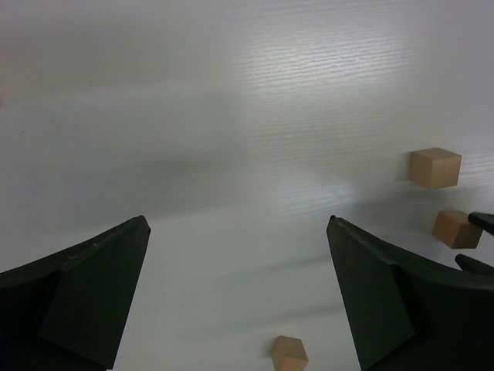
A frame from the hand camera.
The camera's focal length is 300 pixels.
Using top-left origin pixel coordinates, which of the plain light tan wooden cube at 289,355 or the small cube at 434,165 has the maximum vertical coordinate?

the plain light tan wooden cube

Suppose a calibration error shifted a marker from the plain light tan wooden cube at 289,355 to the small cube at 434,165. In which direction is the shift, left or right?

right

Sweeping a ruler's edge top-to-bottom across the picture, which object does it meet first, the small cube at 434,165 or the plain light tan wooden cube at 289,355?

the small cube

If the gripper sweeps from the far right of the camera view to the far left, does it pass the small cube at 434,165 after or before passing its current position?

before

